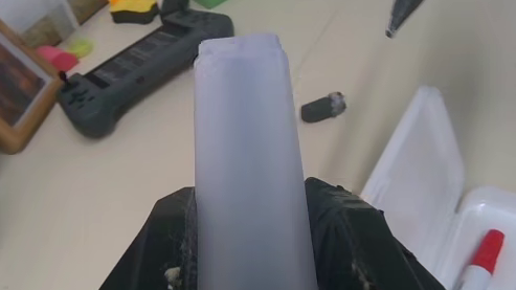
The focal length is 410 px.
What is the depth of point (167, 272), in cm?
6.5
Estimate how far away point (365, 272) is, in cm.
6.3
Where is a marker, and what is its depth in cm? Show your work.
Position in the image: (474, 281)
Edge pixels: (464, 269), (489, 280)
Size in the image = sqrt((489 - 464)^2 + (280 - 269)^2) = 27 px
Actual size ≈ 1.6 cm
Depth = focal length * actual size / size in the image = 410 * 1.6 / 27 = 24.3 cm
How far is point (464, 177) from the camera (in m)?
0.29
